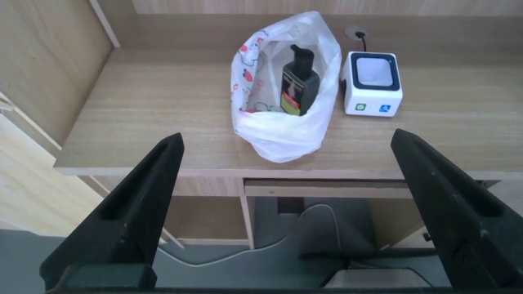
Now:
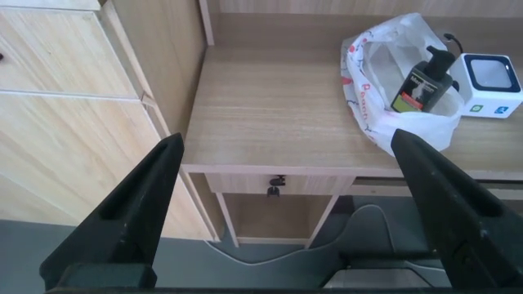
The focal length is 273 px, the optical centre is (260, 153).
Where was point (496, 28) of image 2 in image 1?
[409, 27]
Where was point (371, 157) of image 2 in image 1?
[246, 157]
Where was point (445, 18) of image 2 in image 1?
[362, 16]
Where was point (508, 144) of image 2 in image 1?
[389, 143]
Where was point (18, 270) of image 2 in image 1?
out of view
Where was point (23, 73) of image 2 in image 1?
out of view
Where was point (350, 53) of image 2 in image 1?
[241, 53]
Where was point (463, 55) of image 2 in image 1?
[350, 54]
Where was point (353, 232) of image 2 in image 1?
[301, 232]
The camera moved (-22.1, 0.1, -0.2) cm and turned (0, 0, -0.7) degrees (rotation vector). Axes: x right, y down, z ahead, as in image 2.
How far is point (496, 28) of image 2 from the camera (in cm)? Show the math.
Same point in image 1: (409, 27)
Lens distortion: small
With the camera's turn undone = (409, 27) rotated by (0, 0, 0.7) degrees = (411, 29)
Parallax in x = 411 - 496 = -85 px
Pixels from centre = 411 - 260 = 151 px
Depth = (focal length * move right - pixels from centre * move ahead) / parallax = (273 * (-22.1) - 151 * (-0.2)) / (-85) = (-6033.3 - (-30.2)) / (-85) = -6003.1 / (-85) = 70.6 cm
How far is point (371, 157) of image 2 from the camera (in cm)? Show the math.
Same point in image 1: (246, 157)
Lens distortion: small
With the camera's turn undone = (246, 157) rotated by (0, 0, 0.7) degrees = (246, 157)
Parallax in x = 246 - 371 = -125 px
Pixels from centre = 246 - 260 = -14 px
Depth = (focal length * move right - pixels from centre * move ahead) / parallax = (273 * (-22.1) - (-14) * (-0.2)) / (-125) = (-6033.3 - 2.8) / (-125) = -6036.1 / (-125) = 48.3 cm
